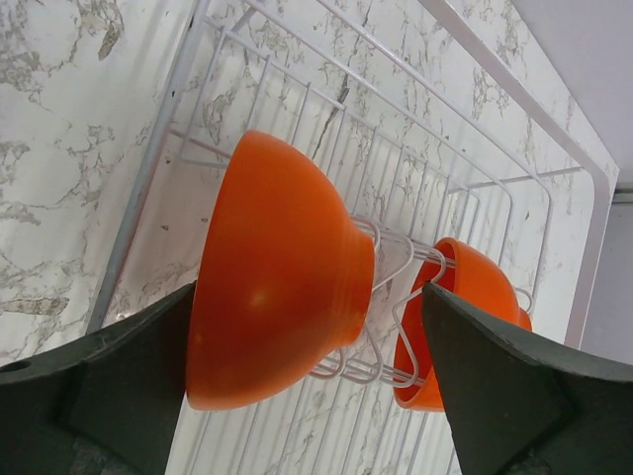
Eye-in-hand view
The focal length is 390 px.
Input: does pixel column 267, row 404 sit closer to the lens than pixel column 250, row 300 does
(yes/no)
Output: no
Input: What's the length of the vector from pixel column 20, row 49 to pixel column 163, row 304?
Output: ~14.8 centimetres
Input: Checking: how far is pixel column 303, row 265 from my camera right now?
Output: Roughly 11.9 centimetres from the viewpoint.
